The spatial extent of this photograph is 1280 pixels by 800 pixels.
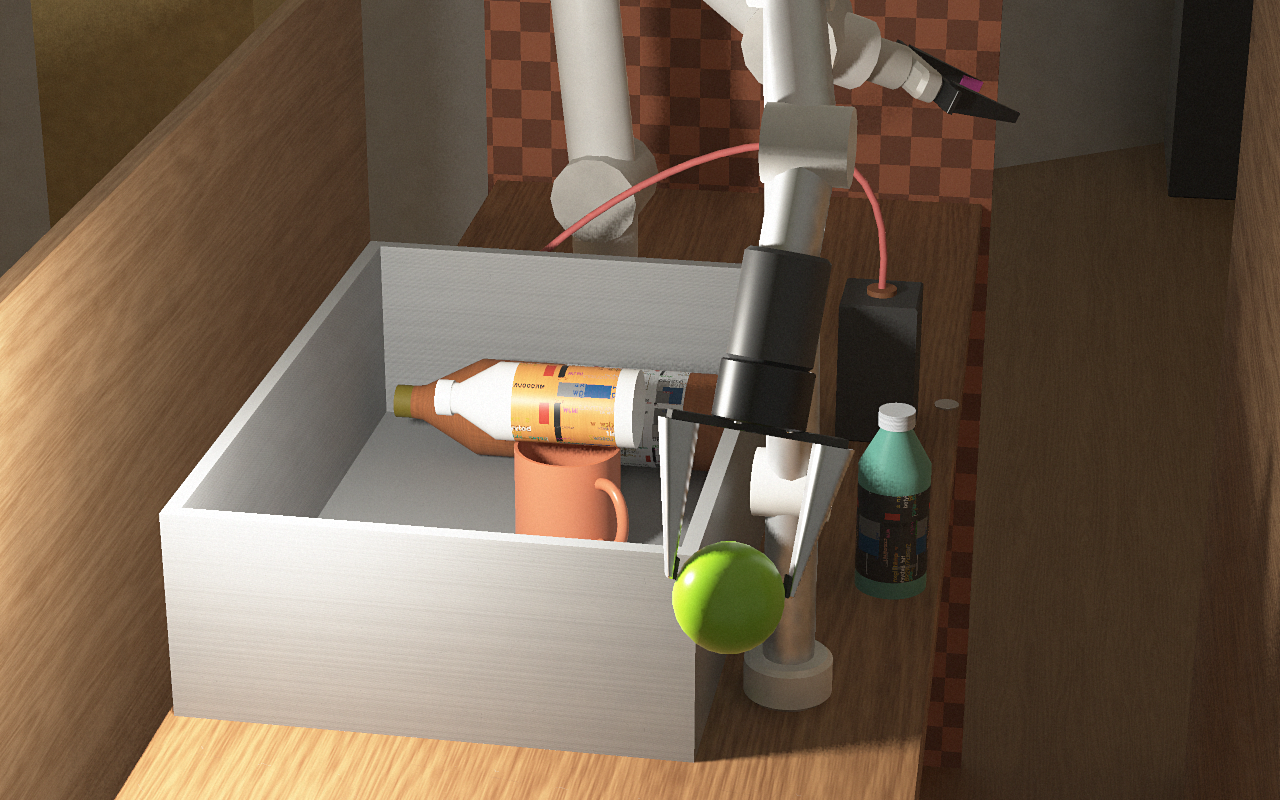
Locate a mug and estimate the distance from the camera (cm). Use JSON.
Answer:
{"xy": [569, 491], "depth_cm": 228.7}

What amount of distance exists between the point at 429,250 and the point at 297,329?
0.516 m

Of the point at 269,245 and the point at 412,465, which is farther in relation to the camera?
the point at 269,245

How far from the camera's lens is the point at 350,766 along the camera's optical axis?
203.6 cm

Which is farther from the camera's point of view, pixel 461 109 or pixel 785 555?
pixel 461 109

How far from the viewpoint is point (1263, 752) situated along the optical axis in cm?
243.7

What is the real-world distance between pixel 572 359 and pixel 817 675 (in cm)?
57.2

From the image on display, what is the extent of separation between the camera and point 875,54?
2.577m

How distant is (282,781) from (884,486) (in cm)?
55.3

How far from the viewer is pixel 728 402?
175.8cm

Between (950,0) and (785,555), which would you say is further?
(950,0)

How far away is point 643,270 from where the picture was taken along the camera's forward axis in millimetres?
2532

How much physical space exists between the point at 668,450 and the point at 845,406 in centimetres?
82.0

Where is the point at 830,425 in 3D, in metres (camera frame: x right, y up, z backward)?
(0.180, -0.024, -2.612)

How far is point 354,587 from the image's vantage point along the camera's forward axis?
2033 millimetres

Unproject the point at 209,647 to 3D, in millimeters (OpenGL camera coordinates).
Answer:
(-323, -186, -2075)

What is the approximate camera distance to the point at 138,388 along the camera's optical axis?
8.217 ft

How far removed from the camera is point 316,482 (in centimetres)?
240.7
